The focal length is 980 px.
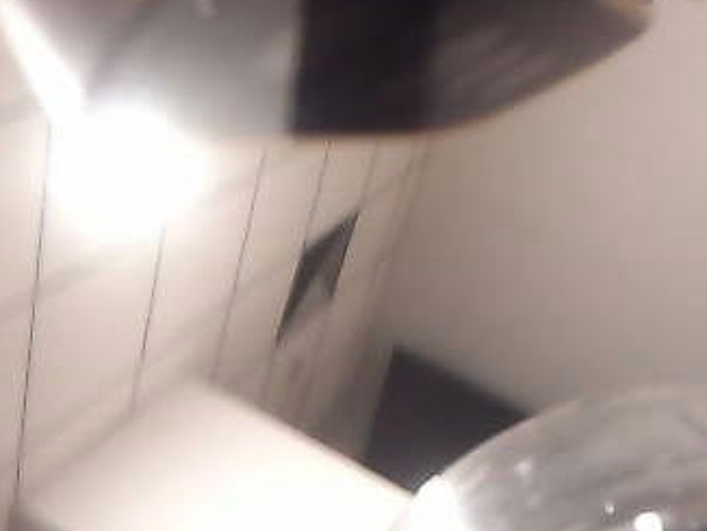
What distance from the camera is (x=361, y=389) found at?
204.80 inches

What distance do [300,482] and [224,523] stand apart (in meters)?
0.343

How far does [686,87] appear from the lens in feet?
13.980

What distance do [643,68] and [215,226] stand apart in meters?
2.206

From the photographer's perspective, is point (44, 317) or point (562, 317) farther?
point (562, 317)

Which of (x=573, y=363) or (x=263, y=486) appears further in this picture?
(x=573, y=363)

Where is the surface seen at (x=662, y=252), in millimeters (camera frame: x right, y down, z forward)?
(1436, -61, 4532)

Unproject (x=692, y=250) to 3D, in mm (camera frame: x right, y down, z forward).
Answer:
(1563, -70, 4488)

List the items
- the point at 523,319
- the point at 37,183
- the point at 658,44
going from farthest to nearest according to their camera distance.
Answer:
the point at 523,319, the point at 658,44, the point at 37,183

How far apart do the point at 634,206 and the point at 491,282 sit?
2.550 feet

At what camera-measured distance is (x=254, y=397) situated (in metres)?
4.088

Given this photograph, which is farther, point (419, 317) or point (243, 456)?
point (419, 317)

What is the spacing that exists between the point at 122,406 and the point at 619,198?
99.06 inches

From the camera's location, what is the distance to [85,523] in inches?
114.33

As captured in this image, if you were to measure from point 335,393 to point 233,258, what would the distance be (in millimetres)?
1891

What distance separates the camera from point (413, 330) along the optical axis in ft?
16.470

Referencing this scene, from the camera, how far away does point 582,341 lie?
479.3cm

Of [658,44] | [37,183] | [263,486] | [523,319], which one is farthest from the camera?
[523,319]

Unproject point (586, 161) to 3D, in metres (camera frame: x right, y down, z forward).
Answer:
(1.067, -0.476, 4.492)

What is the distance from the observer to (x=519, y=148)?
4.565m

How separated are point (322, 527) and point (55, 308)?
4.121ft

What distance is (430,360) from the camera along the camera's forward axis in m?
5.019

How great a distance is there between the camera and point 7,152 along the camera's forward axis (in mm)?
2129
